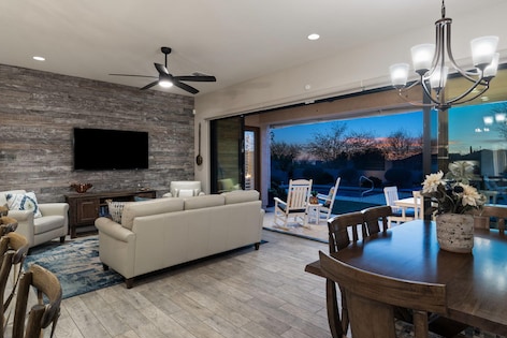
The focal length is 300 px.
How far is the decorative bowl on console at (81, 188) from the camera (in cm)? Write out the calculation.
Edge pixels: (69, 186), (92, 186)
Physical size ≈ 41.8 cm
Apparent size = 92 − 69 = 23 px
Depth = focal length × physical size / apparent size = 300 × 41.8 / 23 = 545.2 cm
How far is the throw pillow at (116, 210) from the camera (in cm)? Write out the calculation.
Edge pixels: (117, 201), (117, 223)
Physical size ≈ 25.5 cm
Apparent size = 223 − 201 = 22 px
Depth = focal length × physical size / apparent size = 300 × 25.5 / 22 = 347.7 cm
